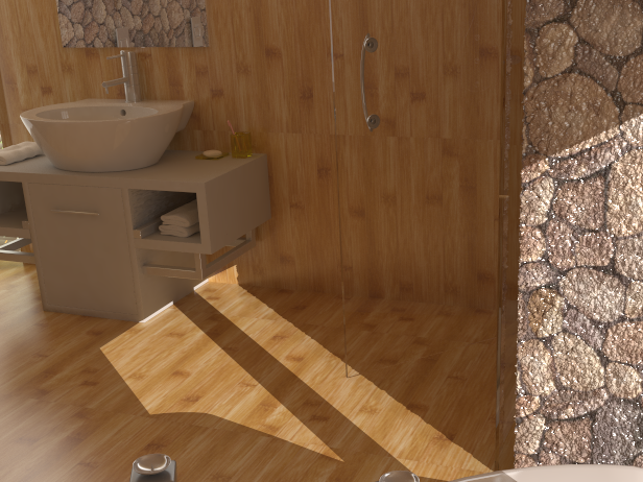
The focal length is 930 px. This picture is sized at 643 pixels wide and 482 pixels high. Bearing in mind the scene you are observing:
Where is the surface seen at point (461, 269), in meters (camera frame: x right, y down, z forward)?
(0.47, 0.10, 3.07)

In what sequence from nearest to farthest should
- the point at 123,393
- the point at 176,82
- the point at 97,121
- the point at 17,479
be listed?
1. the point at 17,479
2. the point at 123,393
3. the point at 97,121
4. the point at 176,82

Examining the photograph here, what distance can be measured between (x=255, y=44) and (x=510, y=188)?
5.86 feet

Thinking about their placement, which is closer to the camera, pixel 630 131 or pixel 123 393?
pixel 630 131

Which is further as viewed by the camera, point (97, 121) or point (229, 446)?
point (97, 121)

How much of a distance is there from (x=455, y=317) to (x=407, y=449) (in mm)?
670

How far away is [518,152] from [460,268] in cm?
105

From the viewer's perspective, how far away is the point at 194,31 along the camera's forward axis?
3695 mm

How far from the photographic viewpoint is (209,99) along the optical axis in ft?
12.3

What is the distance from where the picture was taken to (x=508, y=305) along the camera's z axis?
2167 mm

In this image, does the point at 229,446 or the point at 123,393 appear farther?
the point at 123,393

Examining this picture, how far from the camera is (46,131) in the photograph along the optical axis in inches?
137

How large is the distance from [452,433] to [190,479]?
0.75 metres

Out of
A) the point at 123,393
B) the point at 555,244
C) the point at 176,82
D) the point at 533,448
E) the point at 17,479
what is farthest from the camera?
the point at 176,82

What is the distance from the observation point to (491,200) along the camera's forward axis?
3.05 m

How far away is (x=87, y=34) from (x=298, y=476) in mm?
2249

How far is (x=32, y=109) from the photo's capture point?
3.76m

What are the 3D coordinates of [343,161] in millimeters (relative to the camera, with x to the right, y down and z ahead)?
(67, -236, 2766)

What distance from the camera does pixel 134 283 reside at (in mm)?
3550

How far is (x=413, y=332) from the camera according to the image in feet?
9.97

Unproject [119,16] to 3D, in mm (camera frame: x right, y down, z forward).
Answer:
(-810, -900, 3808)

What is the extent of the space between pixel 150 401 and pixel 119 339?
0.56 m

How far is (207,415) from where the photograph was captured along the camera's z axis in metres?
2.82
